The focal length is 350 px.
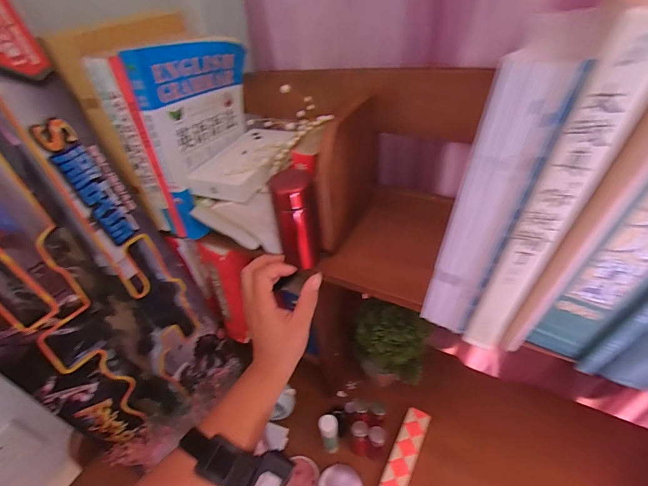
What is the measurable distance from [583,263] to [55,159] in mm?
532

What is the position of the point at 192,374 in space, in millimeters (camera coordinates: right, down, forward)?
(-222, 222, 598)

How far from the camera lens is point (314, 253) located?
0.452 metres

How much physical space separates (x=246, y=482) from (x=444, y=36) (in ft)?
1.738

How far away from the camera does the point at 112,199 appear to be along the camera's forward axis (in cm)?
46.2

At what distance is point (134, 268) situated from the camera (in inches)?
19.52

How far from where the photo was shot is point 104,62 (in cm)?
39.1

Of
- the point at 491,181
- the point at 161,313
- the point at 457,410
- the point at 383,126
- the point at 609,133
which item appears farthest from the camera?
the point at 457,410

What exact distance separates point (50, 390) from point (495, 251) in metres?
0.517

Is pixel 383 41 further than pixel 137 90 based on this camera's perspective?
Yes

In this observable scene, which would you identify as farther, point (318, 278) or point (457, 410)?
point (457, 410)

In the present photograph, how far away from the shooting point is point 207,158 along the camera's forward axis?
0.499 meters

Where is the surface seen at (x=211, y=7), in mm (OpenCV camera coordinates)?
(-201, -420, 632)

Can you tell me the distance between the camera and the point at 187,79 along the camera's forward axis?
1.481 feet

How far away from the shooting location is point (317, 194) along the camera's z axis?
15.59 inches

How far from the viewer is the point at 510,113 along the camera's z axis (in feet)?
0.742

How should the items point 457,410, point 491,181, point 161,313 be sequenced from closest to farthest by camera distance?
point 491,181, point 161,313, point 457,410

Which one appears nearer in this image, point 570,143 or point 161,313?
point 570,143

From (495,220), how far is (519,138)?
0.066 metres

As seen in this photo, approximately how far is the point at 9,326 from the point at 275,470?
329 mm

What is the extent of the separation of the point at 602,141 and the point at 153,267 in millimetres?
538

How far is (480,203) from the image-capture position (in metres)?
0.274

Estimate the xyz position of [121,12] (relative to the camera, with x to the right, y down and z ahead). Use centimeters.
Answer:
(-28.1, -31.9, 48.9)
